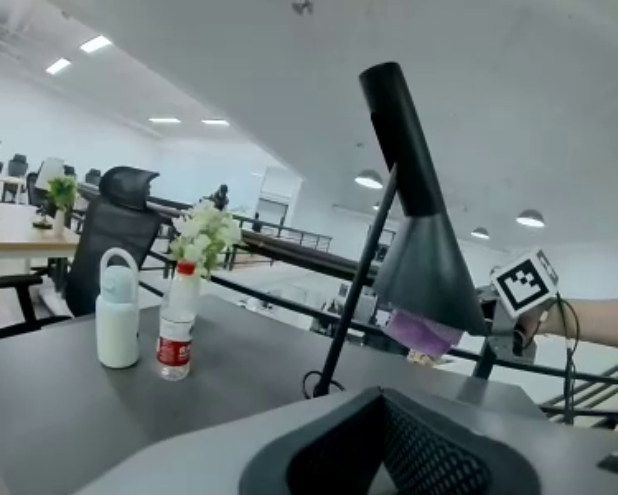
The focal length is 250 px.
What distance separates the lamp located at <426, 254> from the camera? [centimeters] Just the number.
21.2
